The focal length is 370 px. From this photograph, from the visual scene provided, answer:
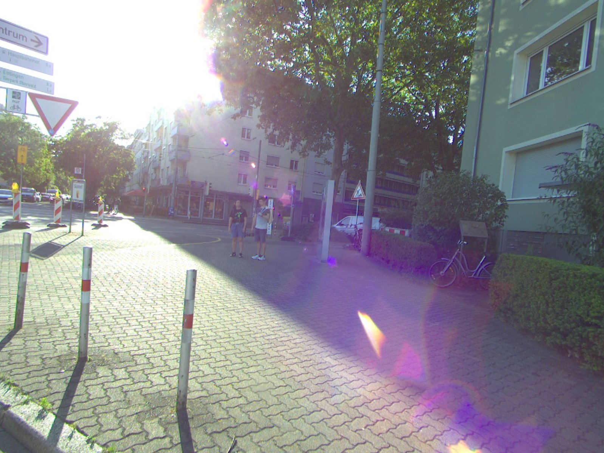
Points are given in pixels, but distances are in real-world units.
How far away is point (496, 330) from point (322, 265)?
5.70 m

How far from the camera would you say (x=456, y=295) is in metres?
7.99

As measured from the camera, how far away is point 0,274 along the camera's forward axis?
6.26m

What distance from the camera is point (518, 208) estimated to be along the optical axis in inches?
433

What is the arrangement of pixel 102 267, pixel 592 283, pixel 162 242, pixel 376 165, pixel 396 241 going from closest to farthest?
pixel 592 283 < pixel 102 267 < pixel 396 241 < pixel 162 242 < pixel 376 165

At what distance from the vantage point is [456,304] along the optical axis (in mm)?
7074

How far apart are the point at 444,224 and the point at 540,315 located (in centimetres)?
508

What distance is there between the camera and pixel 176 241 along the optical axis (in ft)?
44.7

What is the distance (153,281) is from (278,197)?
42675 mm

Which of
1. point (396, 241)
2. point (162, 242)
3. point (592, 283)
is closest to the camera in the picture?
point (592, 283)

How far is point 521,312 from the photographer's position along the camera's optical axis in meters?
5.23

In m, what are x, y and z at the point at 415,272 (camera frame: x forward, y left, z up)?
(9.00, -2.72, -1.07)

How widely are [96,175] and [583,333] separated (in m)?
46.7

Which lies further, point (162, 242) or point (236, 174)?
point (236, 174)

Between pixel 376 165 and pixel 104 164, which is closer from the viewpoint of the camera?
pixel 376 165

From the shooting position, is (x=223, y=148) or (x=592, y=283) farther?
(x=223, y=148)

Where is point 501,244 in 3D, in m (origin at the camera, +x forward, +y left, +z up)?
(9.05, -4.77, -0.41)

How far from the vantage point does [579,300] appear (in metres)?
4.21

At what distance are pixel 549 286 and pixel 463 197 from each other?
5.23m

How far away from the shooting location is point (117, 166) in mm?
40319

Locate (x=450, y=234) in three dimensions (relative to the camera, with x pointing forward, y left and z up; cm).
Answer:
(967, -381, -20)

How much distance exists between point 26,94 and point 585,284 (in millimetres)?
9051

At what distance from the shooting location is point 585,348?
413 cm
